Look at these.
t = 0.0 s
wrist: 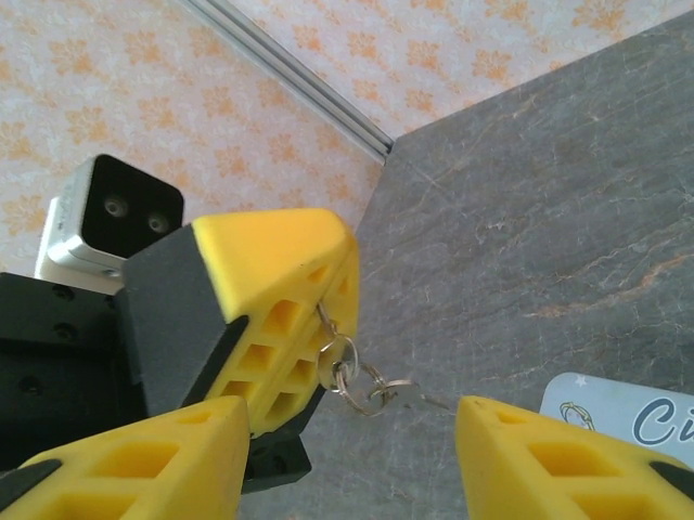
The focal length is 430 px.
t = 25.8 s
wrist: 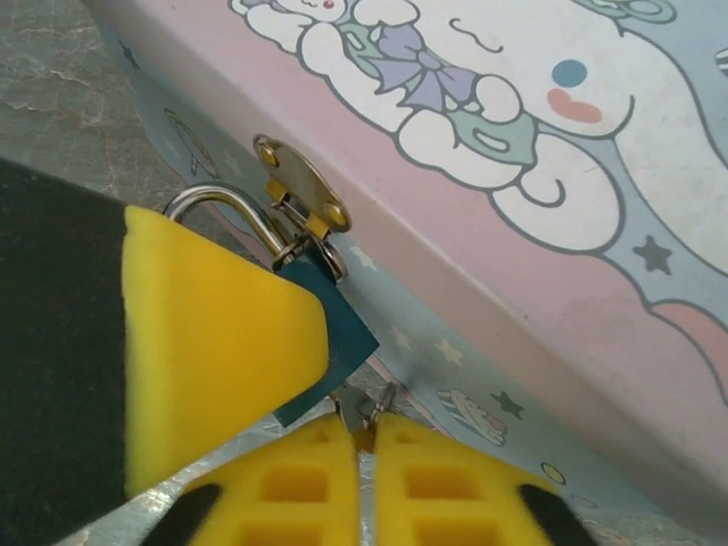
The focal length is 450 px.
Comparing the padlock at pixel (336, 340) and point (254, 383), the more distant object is the padlock at pixel (336, 340).
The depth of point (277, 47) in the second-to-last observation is 0.69 metres.
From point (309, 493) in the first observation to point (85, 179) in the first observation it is 0.44 metres.
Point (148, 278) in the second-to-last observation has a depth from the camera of 0.12 metres.
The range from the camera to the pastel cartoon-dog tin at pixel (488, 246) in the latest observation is 0.07 metres.
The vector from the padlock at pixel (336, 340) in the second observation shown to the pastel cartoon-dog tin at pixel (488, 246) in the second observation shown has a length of 0.03 metres.
